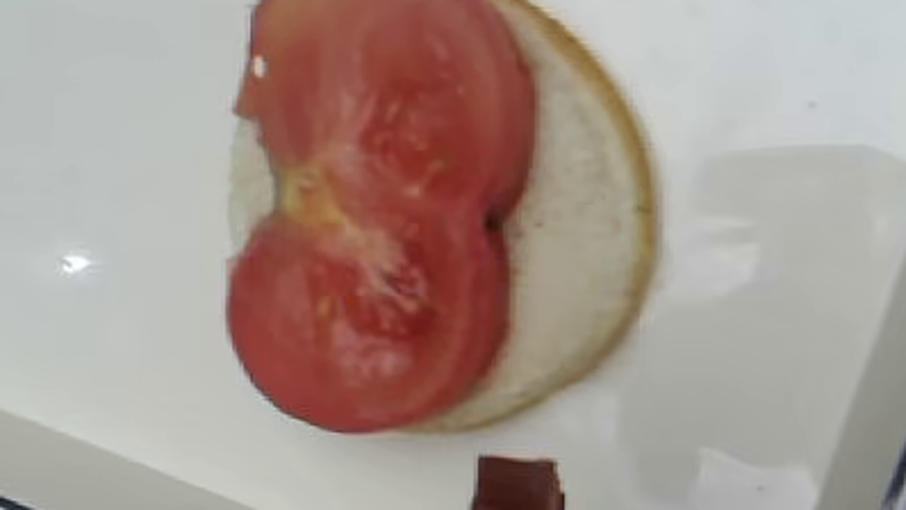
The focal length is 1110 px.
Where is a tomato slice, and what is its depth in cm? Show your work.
Location: (363, 326)
Opposite edges: (231, 327), (506, 314)
Size in the image = sqrt((506 - 231)^2 + (327 - 314)^2) = 275 px
Actual size ≈ 5.6 cm
Depth = focal length * actual size / size in the image = 1110 * 5.6 / 275 = 22.6 cm
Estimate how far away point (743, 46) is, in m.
0.208
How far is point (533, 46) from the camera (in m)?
0.204
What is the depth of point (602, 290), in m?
0.210
